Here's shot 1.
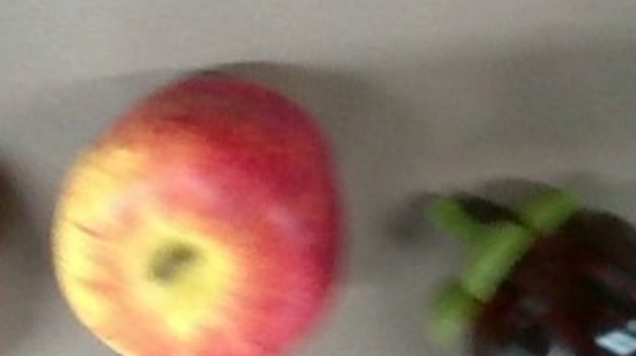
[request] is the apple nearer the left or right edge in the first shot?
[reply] Left
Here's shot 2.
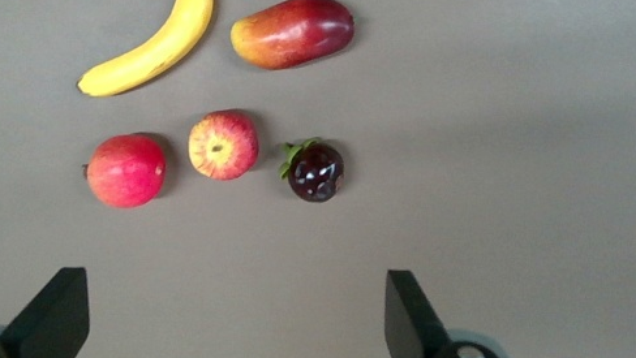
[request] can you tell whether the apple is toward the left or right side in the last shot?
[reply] Left
